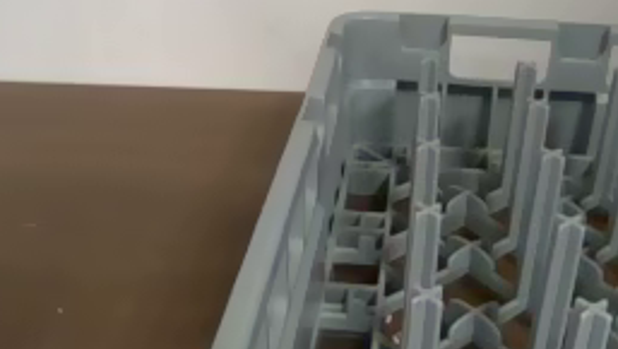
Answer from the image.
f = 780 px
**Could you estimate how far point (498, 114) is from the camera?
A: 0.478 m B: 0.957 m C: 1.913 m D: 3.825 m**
A

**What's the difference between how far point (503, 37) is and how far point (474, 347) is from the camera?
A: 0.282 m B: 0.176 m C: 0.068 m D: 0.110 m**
D

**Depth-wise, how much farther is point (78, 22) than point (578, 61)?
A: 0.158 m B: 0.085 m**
A

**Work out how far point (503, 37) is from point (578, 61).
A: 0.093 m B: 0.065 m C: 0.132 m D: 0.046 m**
D

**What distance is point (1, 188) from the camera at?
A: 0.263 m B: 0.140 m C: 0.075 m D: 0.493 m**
D

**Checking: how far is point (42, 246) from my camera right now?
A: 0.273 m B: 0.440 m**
B

